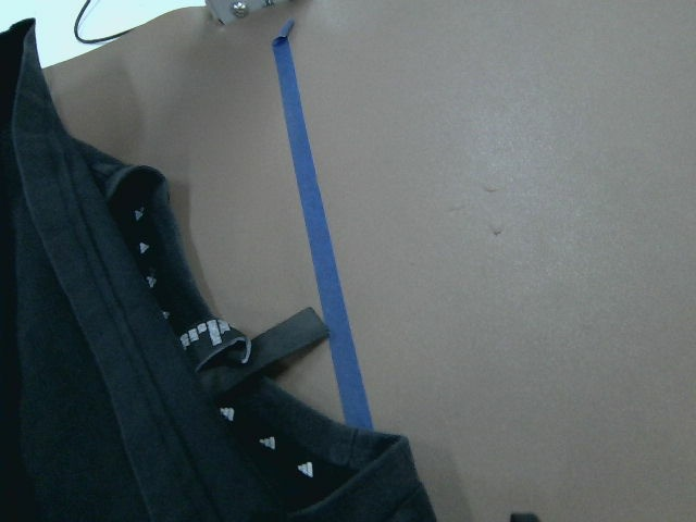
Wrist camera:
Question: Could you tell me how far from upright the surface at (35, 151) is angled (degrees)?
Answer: 61

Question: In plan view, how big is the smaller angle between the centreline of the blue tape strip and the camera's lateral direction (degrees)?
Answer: 80

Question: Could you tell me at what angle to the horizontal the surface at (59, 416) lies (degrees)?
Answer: 1

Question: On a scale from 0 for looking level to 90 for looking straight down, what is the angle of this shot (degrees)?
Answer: 61

